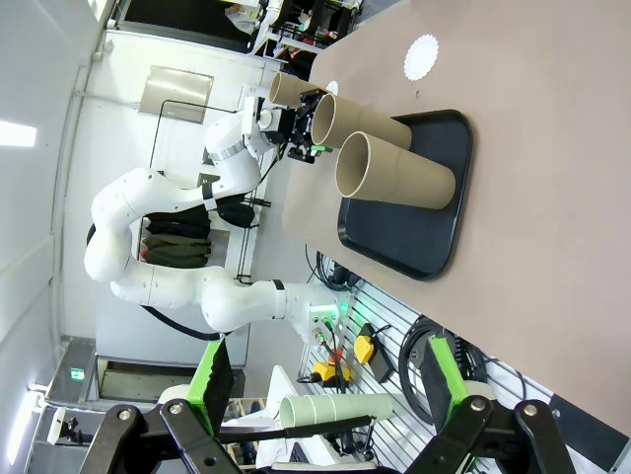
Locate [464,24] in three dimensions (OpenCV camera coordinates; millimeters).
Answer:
(245, -366, 473)

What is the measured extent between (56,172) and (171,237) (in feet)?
5.22

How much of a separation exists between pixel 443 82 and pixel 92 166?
14.046ft

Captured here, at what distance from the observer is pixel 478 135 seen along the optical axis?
451mm

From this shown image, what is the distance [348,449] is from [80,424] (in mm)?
3207

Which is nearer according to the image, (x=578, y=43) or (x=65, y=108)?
(x=578, y=43)

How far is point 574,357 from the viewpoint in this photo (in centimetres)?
29.2

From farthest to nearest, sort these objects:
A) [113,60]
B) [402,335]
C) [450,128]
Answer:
[113,60]
[402,335]
[450,128]

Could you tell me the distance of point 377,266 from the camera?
0.65 metres

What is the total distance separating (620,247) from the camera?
0.26 meters

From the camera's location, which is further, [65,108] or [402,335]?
[65,108]

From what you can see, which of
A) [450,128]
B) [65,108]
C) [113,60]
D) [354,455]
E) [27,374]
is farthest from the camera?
[113,60]

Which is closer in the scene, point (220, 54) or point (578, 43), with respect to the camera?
point (578, 43)

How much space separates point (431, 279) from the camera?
501mm

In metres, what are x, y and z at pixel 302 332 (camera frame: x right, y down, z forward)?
(-0.042, 0.250, 1.017)

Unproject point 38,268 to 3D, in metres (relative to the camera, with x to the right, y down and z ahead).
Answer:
(-2.910, 0.228, 2.929)

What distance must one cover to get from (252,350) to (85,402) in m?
2.15

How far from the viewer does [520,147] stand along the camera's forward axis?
1.268 ft

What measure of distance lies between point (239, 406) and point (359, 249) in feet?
10.64

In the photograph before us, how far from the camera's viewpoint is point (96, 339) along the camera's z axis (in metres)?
3.97

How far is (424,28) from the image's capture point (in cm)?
57.0

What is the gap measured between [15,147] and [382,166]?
315.5 cm

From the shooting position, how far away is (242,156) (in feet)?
2.51
